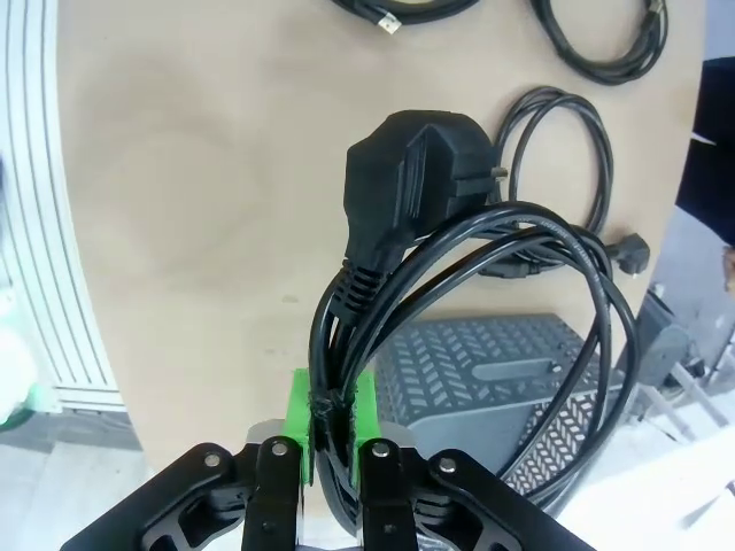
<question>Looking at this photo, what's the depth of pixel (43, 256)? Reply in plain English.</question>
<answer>Pixel (43, 256) has a depth from the camera of 0.432 m.</answer>
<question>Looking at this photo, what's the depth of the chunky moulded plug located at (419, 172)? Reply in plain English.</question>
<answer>The chunky moulded plug located at (419, 172) has a depth from the camera of 0.109 m.</answer>
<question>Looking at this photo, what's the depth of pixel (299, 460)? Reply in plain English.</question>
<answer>Pixel (299, 460) has a depth from the camera of 0.096 m.</answer>
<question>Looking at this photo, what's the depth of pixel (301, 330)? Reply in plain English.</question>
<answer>Pixel (301, 330) has a depth from the camera of 0.374 m.</answer>
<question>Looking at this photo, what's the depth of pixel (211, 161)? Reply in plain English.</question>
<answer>Pixel (211, 161) has a depth from the camera of 0.289 m.</answer>
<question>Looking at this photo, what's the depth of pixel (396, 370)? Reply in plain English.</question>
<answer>Pixel (396, 370) has a depth from the camera of 0.331 m.</answer>
